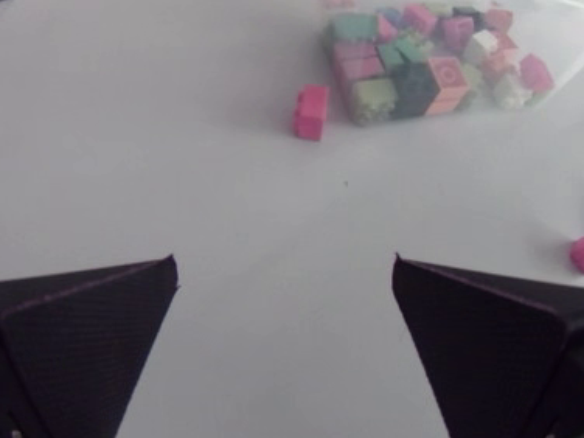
Check whether the distance from the camera to the lone red brick at [309, 112] is below 0.2 m.
nope
Relative to the camera, is the spot at [420, 317] farther off than the spot at [569, 142]?
nope
Give an estimate of the distance between the spot at [471, 98] and the lone red brick at [309, 112]. Answer in m.
0.148
What's the distance between the spot at [202, 285] and the spot at [370, 115] (m)?
0.183
The spot at [420, 317] from the spot at [212, 249], distance (m)?
0.180
